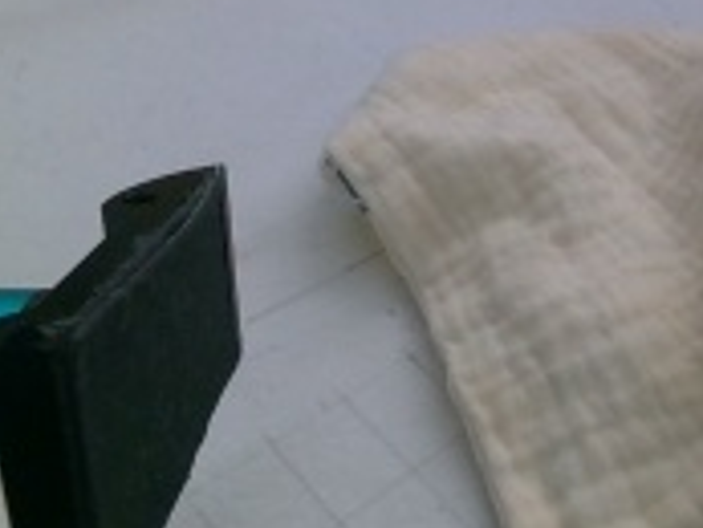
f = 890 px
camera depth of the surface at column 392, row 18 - 33.7 centimetres
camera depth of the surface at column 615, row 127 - 23.5 centimetres
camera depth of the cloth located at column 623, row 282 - 19.8 centimetres
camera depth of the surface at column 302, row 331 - 22.1 centimetres
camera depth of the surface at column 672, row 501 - 17.0 centimetres
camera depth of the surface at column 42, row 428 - 7.0 centimetres
